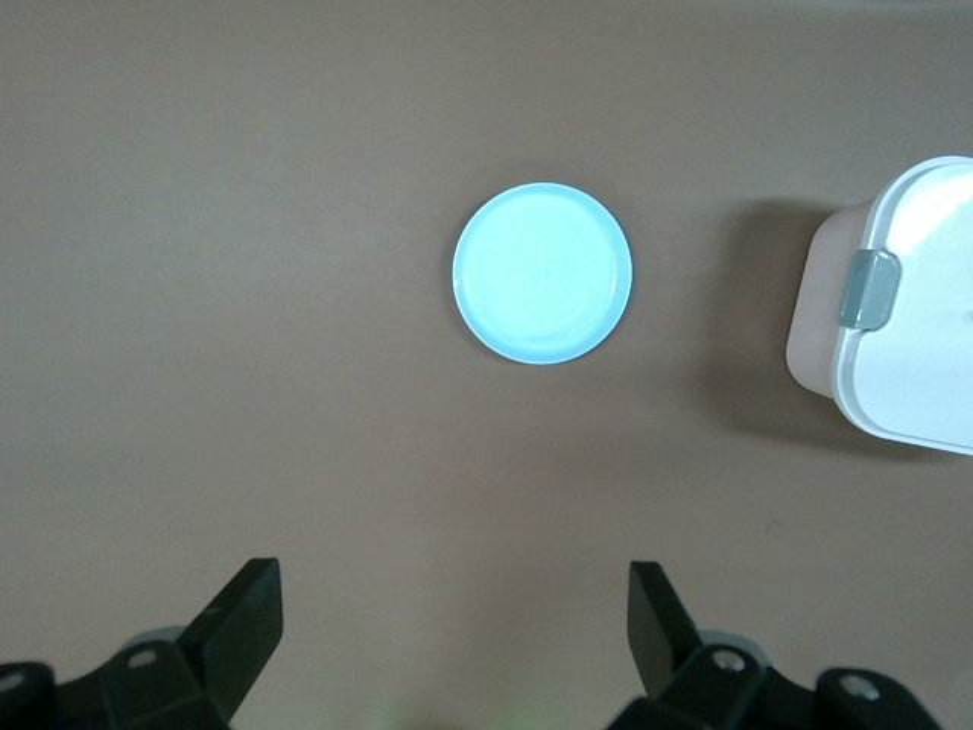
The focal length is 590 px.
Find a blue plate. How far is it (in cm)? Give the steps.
Pixel: (541, 262)
Edges: (542, 183), (542, 364)
Apparent span = 364 - 183 = 181 px
Actual span ≈ 18.6 cm
Depth = focal length * actual span / apparent span = 590 * 18.6 / 181 = 60.6 cm
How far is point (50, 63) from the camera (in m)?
0.591
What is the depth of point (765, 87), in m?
0.606
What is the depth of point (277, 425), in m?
0.644
